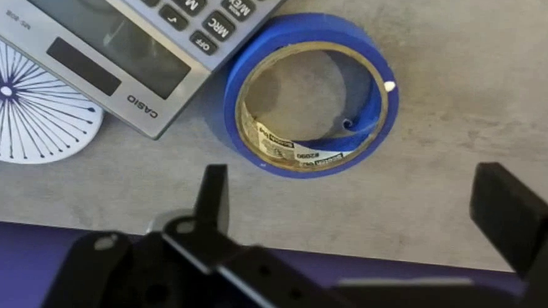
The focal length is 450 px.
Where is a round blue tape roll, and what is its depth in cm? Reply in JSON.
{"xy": [318, 31], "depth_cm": 21.6}
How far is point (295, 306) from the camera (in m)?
0.081
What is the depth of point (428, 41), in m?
0.247
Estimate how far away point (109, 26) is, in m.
0.216
